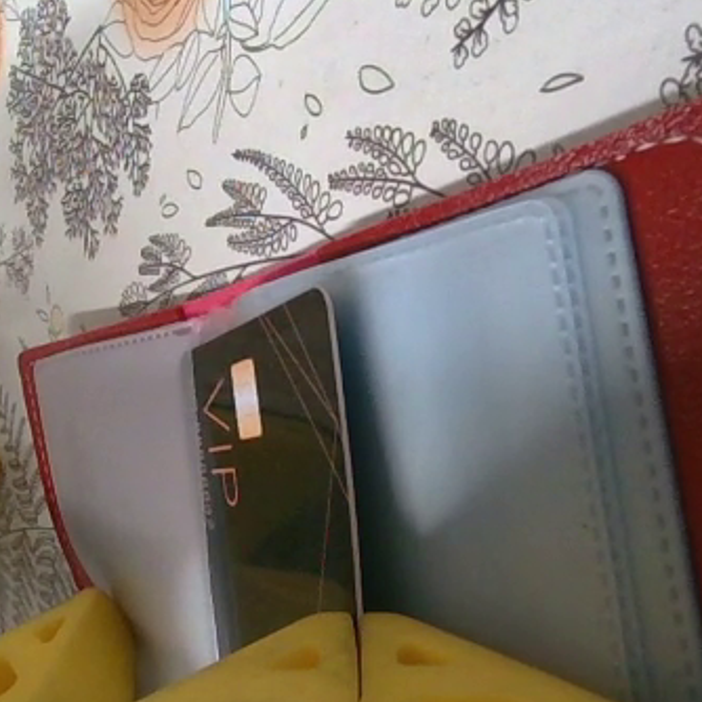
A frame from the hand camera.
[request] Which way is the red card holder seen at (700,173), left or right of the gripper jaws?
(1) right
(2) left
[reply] 1
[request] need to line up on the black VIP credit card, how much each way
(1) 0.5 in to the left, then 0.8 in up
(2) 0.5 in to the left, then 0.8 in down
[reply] 1
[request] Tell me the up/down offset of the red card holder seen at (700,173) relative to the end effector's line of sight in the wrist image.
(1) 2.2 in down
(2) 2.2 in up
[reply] 2
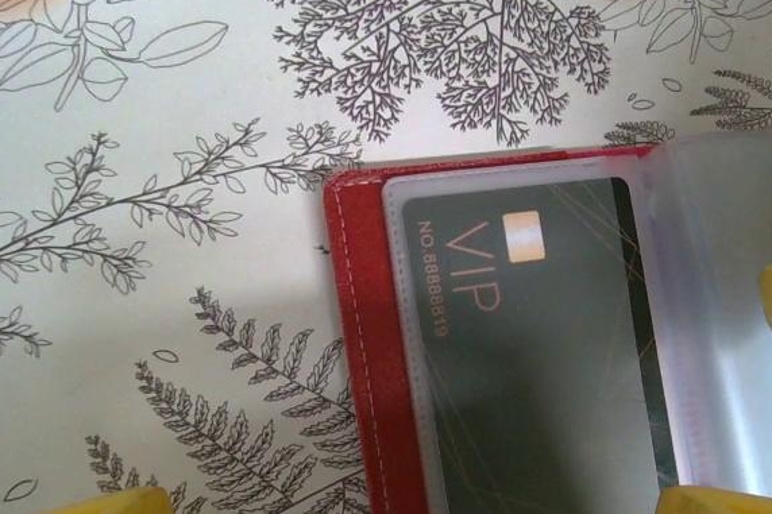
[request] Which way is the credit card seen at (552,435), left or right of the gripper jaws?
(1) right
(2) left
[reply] 1
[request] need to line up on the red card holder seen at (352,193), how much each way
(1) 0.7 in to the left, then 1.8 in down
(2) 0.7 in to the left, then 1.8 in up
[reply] 2
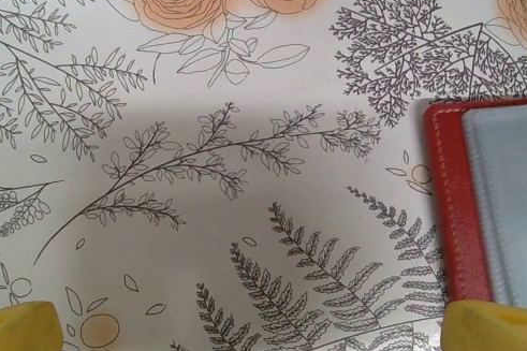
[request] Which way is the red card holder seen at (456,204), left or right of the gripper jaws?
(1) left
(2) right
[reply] 2
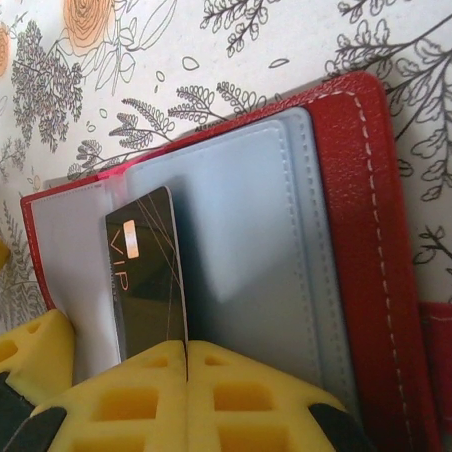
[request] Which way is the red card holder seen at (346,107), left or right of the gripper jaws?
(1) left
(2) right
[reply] 2
